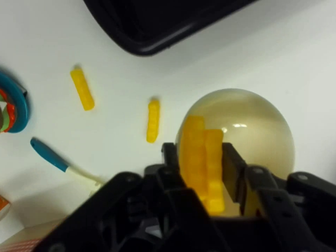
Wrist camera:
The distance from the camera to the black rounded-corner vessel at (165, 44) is 0.25 metres.
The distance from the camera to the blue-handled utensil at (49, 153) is 0.38 metres.
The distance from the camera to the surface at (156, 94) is 0.30 metres.
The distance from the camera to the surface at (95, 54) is 0.30 metres.
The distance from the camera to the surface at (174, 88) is 0.29 metres.
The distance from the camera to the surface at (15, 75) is 0.34 metres.
